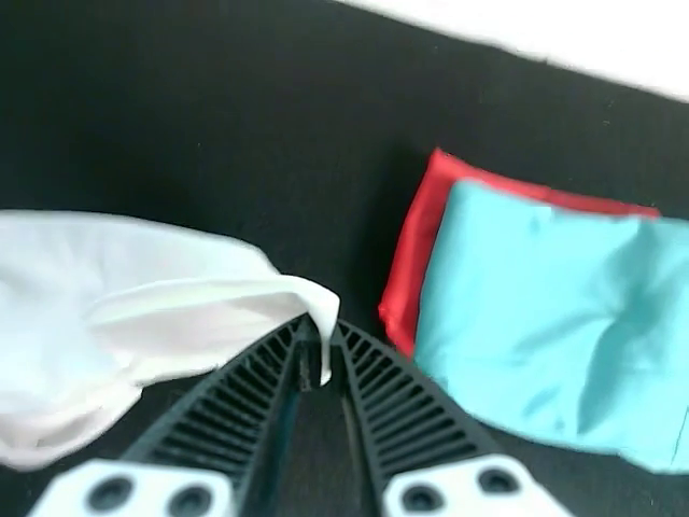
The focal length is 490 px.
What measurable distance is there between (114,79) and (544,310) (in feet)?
1.109

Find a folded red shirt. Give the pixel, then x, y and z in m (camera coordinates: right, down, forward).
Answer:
[415, 270], at (0.046, 0.012, 0.295)

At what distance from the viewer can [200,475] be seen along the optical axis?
75mm

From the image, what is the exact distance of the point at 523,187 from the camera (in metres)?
0.321

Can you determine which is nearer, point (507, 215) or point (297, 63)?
point (507, 215)

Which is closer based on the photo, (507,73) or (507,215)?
(507,215)

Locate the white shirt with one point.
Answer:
(163,311)

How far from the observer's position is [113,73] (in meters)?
0.369

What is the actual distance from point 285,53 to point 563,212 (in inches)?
9.51

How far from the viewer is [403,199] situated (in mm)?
364

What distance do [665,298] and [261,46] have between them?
1.065 feet

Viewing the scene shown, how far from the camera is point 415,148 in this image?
0.376 meters

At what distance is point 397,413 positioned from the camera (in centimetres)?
9.3

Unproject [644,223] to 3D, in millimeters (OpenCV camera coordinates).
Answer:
(173, -15, 279)

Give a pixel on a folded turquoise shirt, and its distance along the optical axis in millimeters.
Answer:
[549,323], 265 millimeters

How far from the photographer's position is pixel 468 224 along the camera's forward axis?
0.917ft

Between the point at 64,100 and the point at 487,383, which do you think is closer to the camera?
the point at 487,383

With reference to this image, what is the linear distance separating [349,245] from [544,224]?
0.429 feet

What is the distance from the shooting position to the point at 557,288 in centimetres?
27.1

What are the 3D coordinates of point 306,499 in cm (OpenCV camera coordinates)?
(-2.0, 15.4, 30.4)
